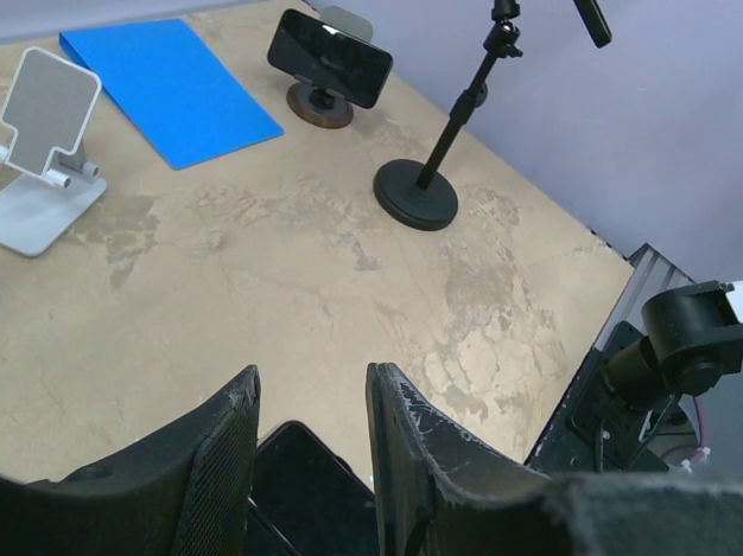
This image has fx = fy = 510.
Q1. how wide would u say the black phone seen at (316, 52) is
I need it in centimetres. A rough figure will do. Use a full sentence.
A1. In reality, the black phone seen at (316, 52) is 7 cm wide.

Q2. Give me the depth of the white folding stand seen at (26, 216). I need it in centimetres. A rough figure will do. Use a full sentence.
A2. Seen from the camera, the white folding stand seen at (26, 216) lies at a depth of 44 cm.

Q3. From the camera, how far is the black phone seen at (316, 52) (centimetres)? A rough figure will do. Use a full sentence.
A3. Measured from the camera, the black phone seen at (316, 52) is 61 cm away.

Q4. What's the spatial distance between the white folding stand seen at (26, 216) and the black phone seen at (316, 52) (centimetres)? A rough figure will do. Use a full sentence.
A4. The real-world distance between the white folding stand seen at (26, 216) and the black phone seen at (316, 52) is approximately 37 cm.

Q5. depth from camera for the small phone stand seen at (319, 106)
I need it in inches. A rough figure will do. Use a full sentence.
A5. From the viewpoint of this photo, the small phone stand seen at (319, 106) is 27 in away.

